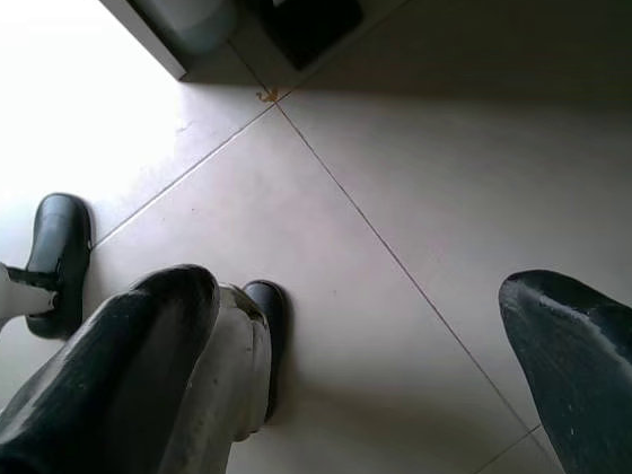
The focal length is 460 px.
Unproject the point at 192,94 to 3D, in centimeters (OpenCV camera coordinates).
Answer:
(-16.8, -19.4, 62.5)

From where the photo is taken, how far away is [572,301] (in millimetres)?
76

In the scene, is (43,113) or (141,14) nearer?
(141,14)

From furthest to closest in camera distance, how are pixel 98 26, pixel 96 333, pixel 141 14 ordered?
pixel 98 26
pixel 141 14
pixel 96 333

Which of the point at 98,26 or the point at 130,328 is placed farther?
the point at 98,26

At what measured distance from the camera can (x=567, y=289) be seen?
0.263ft

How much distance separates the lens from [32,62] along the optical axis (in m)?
0.620

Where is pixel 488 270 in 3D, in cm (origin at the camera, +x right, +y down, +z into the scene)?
(23.8, 4.6, 62.9)

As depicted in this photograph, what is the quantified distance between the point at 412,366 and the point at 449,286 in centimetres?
12.3

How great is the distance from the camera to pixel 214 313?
4.27 inches

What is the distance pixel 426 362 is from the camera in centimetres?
63.2

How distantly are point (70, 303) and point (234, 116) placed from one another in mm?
335

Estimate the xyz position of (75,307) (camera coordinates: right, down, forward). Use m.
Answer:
(-0.328, 0.096, 0.622)

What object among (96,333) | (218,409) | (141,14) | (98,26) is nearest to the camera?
(96,333)

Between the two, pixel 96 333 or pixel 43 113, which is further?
pixel 43 113

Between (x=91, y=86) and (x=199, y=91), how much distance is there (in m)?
0.146

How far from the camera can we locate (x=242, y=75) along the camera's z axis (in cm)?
62.3

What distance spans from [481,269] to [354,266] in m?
0.175

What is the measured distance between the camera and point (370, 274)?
62.9cm

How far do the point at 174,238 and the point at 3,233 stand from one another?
23.7 centimetres

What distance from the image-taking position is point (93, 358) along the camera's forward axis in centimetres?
6.2

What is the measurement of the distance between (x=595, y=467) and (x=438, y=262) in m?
0.574

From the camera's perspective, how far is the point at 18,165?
629 millimetres
